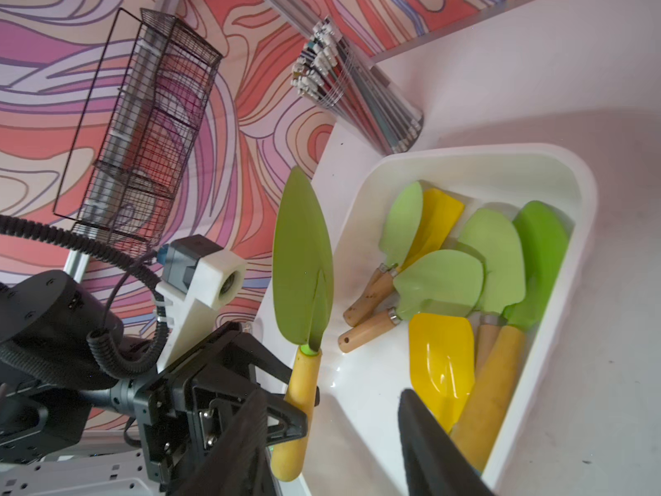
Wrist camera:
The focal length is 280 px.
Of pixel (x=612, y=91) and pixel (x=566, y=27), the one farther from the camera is pixel (x=566, y=27).
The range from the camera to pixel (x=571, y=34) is 28.7cm.
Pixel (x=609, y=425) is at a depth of 18.4cm.
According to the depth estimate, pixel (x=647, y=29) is 23.7cm from the camera.
